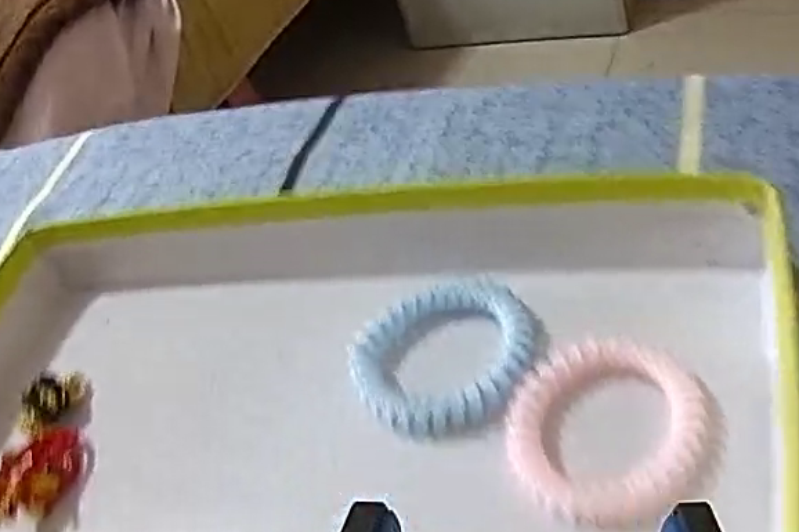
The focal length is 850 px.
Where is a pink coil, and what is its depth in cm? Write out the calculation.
Pixel: (640, 495)
Edges: (509, 414), (709, 454)
Apparent size = sqrt((709 - 509)^2 + (454 - 414)^2) = 204 px
Physical size ≈ 5.1 cm
Distance = focal length * physical size / apparent size = 850 * 5.1 / 204 = 21.2 cm
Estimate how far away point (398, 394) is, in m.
0.234
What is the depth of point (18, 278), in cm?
28.8
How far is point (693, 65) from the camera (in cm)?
125.1
